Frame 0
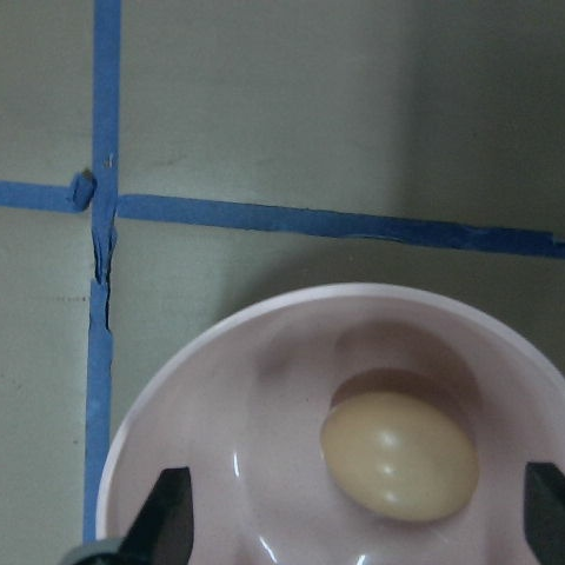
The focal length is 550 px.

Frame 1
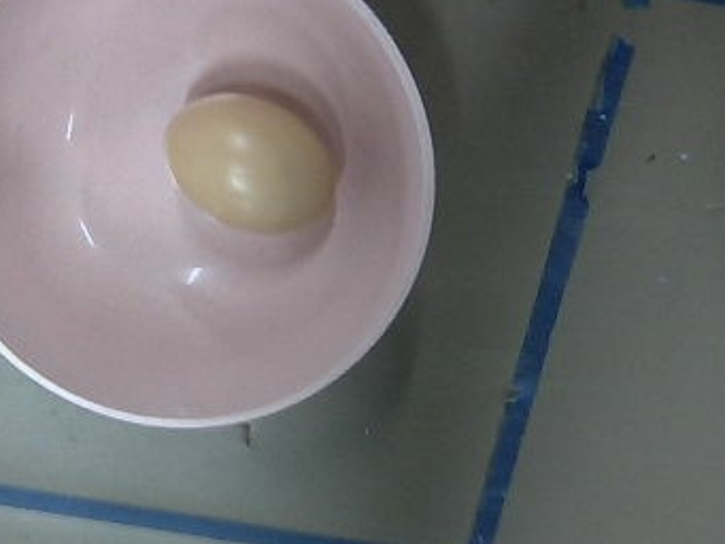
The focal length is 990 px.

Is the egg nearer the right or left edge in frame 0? right
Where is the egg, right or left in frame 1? left
